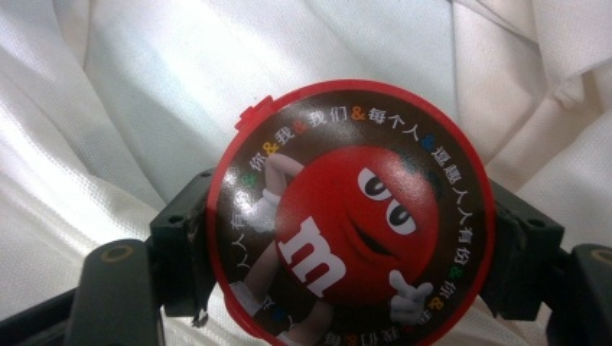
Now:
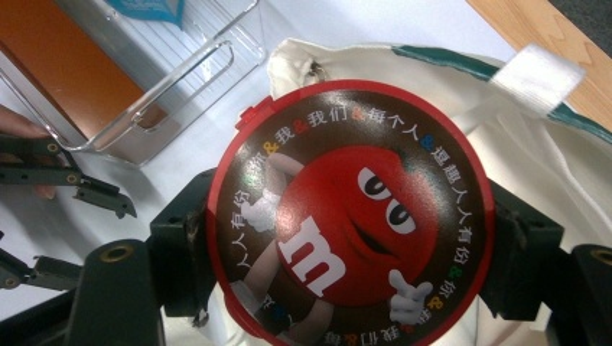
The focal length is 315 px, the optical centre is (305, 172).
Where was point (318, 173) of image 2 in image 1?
moved
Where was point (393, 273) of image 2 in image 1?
moved
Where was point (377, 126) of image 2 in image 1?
moved
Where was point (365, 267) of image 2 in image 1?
moved
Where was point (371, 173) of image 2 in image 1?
moved
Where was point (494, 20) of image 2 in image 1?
out of view
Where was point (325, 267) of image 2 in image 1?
moved
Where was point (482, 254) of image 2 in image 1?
on the gripper
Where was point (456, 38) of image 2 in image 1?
out of view
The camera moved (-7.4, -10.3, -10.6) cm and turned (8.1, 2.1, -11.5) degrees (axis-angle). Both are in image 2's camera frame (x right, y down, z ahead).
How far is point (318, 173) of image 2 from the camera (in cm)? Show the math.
Match in image 1: it moved, so can't triangulate
Estimated depth: about 7.4 cm
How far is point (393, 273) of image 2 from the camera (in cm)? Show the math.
Match in image 1: it moved, so can't triangulate
Estimated depth: about 7.5 cm
